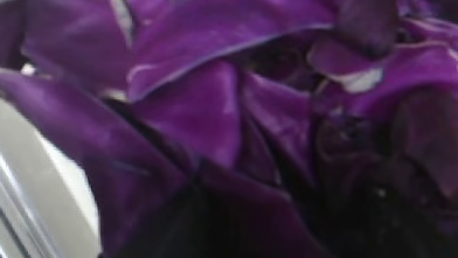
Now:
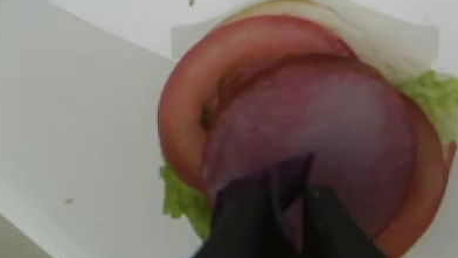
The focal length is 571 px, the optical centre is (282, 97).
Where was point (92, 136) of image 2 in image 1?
out of view
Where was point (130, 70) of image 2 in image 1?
out of view
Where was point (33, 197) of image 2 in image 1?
out of view
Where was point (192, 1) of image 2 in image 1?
out of view
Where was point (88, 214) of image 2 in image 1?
out of view
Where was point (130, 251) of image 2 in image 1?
out of view
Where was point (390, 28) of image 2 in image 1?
out of view
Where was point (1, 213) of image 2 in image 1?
out of view
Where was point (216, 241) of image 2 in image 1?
on the gripper
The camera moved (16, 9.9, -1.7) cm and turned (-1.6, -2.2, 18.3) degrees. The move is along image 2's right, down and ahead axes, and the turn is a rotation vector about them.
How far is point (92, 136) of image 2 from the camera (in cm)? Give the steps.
In image 1: out of view, so can't triangulate
Depth by eye ≈ 20.2 cm
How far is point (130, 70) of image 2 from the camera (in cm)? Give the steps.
In image 1: out of view, so can't triangulate
Depth by eye ≈ 19.4 cm
